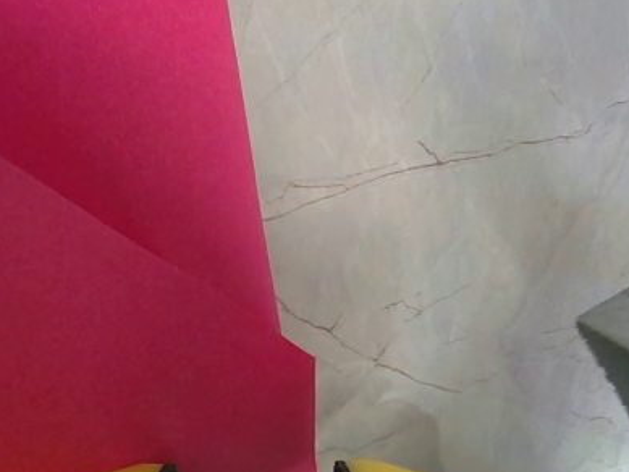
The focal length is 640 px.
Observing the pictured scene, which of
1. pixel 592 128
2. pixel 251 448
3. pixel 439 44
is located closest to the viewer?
pixel 251 448

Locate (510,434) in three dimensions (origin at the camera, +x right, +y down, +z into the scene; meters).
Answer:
(0.047, 0.049, 0.159)

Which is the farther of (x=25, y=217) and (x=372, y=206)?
(x=372, y=206)

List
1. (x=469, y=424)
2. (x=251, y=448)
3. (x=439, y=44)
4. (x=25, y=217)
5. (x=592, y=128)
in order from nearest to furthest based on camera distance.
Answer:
1. (x=25, y=217)
2. (x=251, y=448)
3. (x=439, y=44)
4. (x=469, y=424)
5. (x=592, y=128)

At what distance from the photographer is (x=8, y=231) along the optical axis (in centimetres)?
6.8

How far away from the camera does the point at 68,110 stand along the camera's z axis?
7.1cm

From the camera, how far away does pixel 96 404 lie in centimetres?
7.8

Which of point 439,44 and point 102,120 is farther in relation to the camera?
point 439,44

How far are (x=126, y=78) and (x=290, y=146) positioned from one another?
1.22 inches

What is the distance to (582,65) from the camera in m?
0.159

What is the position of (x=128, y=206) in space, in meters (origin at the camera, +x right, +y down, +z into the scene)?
(-0.024, -0.004, 0.078)

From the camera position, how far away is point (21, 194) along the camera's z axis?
6.9cm

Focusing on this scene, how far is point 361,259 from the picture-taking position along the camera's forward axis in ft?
0.374

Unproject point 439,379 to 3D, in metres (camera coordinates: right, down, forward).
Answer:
(0.026, 0.030, 0.135)

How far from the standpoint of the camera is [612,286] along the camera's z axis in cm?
18.8

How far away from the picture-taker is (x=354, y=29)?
0.106 meters

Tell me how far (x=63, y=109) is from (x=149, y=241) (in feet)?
0.065

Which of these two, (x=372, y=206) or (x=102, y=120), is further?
(x=372, y=206)

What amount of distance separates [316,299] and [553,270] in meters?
0.081

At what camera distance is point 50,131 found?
0.070 meters

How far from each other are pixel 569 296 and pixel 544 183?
0.115 feet

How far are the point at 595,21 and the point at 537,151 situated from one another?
0.038 meters

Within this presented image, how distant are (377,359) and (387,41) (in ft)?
0.189
